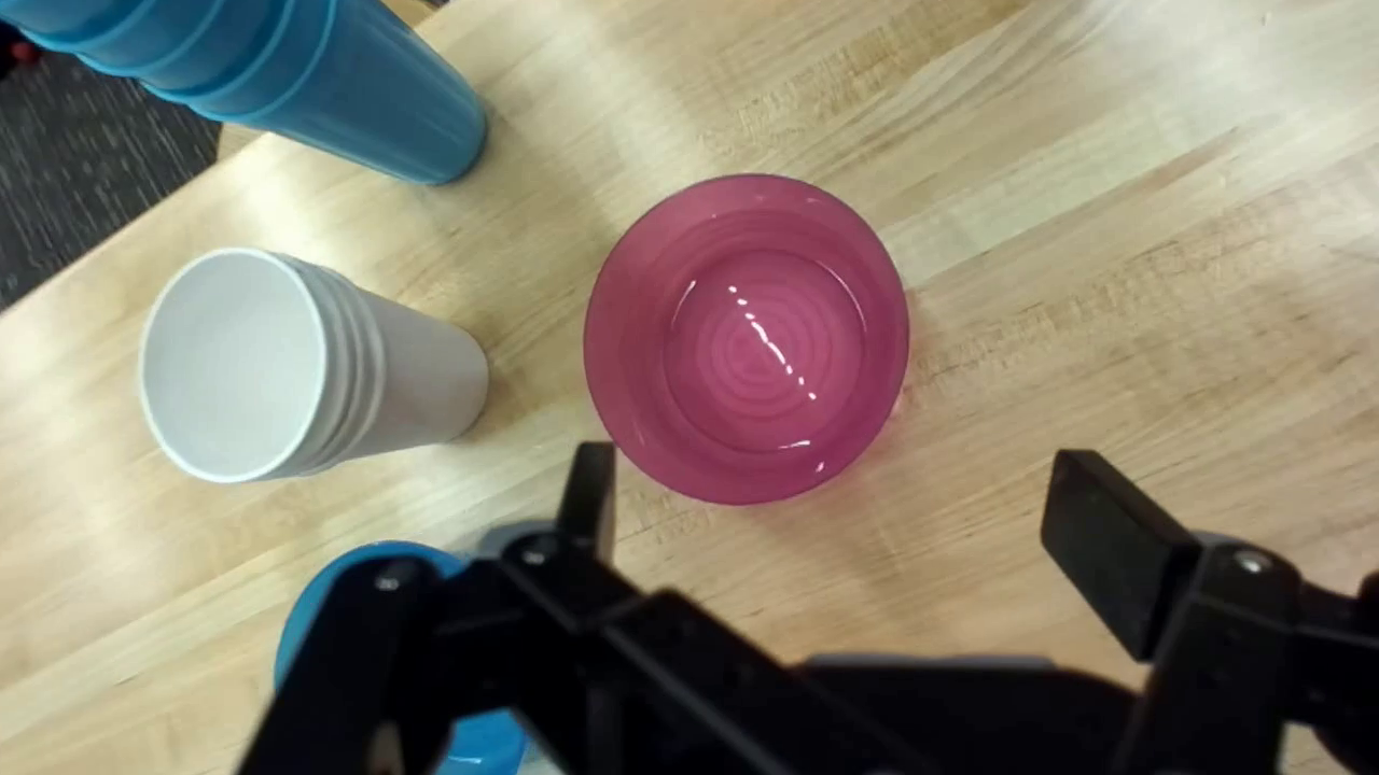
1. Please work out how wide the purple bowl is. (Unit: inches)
4.7 inches
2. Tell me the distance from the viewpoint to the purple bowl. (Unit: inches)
12.7 inches
